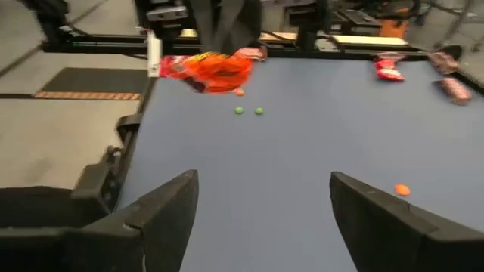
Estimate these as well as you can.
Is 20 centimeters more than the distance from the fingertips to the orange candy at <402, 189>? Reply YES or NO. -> NO
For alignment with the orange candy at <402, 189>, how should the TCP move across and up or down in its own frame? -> right: 20.5 centimeters, down: 12.7 centimeters
